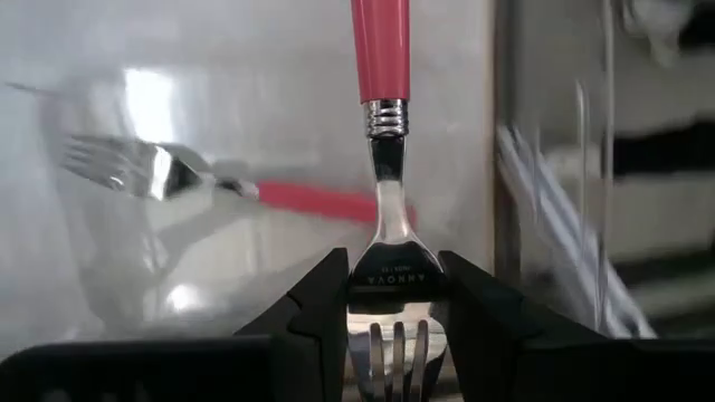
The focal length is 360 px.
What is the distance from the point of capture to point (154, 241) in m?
0.216

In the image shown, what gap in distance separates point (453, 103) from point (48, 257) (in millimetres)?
269

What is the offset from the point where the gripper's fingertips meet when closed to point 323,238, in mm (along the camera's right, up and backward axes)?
(-35, -4, -137)

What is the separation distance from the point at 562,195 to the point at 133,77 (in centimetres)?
32.1

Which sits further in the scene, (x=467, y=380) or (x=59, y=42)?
(x=59, y=42)

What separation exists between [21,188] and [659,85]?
477 mm

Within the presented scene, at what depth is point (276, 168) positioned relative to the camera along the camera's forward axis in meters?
0.229

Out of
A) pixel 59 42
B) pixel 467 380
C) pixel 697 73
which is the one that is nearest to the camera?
pixel 467 380

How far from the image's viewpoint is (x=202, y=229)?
0.222m

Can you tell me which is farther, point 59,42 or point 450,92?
point 450,92

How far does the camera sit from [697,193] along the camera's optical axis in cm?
35.7

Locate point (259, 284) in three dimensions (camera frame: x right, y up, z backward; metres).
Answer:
(-0.067, -0.052, -0.239)

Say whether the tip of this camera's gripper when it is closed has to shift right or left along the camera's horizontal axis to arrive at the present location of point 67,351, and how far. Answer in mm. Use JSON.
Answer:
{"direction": "left", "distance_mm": 39}

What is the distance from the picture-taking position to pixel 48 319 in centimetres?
20.7

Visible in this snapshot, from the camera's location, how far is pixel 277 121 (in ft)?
0.736

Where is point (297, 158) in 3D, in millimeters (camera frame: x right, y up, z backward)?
(-40, 30, -232)

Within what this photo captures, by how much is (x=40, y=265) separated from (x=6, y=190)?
0.144ft

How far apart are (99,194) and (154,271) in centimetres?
5.4

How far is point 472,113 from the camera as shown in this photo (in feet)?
0.870

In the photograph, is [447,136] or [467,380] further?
[447,136]

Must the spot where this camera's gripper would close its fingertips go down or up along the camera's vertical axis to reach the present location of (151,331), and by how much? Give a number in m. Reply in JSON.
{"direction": "down", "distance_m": 0.059}

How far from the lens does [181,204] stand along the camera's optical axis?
0.711 feet

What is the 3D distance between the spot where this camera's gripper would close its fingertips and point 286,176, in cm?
13.9

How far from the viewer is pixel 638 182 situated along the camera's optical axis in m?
0.331

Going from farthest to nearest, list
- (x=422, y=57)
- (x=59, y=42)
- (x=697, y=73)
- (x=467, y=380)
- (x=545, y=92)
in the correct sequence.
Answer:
1. (x=697, y=73)
2. (x=545, y=92)
3. (x=422, y=57)
4. (x=59, y=42)
5. (x=467, y=380)

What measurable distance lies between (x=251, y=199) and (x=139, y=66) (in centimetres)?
9.6

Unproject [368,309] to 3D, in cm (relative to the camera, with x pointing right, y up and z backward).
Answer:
(0.2, -2.8, -9.6)
